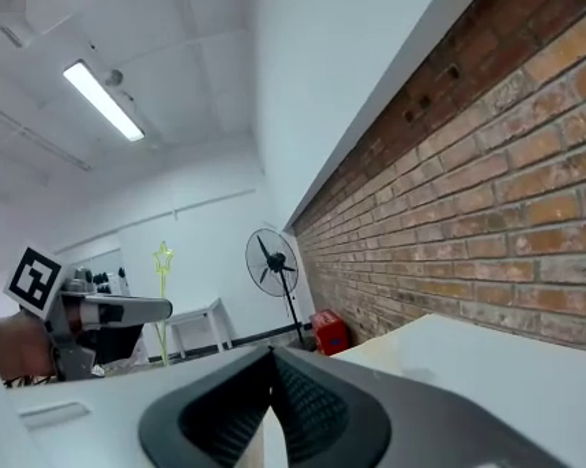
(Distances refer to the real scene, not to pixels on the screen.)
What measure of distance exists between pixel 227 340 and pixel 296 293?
1.20 m

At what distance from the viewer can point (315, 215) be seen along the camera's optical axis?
5.591ft

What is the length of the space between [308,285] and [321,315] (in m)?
1.13

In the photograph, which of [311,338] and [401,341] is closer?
[401,341]

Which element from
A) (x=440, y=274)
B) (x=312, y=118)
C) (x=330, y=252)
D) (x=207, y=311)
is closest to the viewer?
(x=440, y=274)

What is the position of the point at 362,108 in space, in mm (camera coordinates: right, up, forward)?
(206, 366, 551)

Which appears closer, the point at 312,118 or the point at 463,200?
the point at 463,200

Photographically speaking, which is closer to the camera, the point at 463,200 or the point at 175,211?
the point at 463,200

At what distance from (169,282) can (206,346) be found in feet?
3.54

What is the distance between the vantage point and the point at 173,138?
2.67 metres

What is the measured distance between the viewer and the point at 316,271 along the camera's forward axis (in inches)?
83.73

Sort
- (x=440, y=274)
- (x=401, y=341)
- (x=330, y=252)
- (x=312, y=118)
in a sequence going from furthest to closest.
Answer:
(x=330, y=252) → (x=312, y=118) → (x=440, y=274) → (x=401, y=341)

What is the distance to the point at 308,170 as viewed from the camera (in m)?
1.14

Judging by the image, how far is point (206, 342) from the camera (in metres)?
2.54

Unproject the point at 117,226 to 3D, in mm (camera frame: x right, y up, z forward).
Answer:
(-2738, 160, 2586)

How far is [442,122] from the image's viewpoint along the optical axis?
0.45 meters

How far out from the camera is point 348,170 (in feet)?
3.26

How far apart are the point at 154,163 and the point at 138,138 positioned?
85.2 centimetres

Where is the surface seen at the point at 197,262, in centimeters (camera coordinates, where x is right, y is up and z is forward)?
(-134.0, -38.8, 270.5)

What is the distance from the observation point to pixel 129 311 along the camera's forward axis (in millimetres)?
181

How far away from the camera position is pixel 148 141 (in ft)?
8.24

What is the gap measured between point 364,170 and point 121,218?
11.340ft

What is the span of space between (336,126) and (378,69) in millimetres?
297
